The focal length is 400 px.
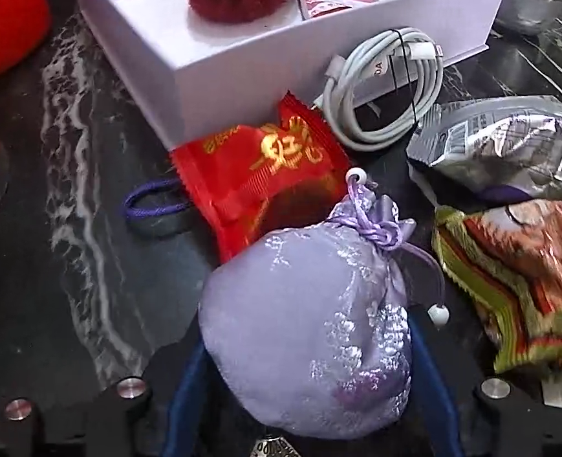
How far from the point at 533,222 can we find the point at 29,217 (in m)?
0.20

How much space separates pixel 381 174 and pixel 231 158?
71 millimetres

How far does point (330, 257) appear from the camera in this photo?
0.340 feet

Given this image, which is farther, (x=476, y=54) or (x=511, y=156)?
(x=476, y=54)

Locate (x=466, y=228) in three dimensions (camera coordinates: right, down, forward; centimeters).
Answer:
(6.7, 0.1, 13.2)

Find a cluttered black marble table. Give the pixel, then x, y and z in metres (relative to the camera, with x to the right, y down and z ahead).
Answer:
(65, 288), at (-0.085, 0.024, 0.139)

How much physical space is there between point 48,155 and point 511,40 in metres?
0.32

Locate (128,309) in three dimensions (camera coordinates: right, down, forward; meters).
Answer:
(-0.056, 0.030, 0.136)

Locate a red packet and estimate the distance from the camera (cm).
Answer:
[266, 170], 13.1 cm

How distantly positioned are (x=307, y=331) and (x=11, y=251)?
0.14 m

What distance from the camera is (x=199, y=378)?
0.09m

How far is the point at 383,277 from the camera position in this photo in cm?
10.7

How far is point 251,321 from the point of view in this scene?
3.72 inches

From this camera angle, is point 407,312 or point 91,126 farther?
point 91,126

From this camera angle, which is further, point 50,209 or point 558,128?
point 50,209

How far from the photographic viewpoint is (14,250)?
0.15 metres

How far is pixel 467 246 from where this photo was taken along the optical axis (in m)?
0.13

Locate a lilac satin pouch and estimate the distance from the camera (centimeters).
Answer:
(317, 340), 9.3 centimeters

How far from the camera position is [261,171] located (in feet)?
0.43

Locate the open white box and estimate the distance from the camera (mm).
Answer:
[246,73], 135 mm

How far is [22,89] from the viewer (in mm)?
205
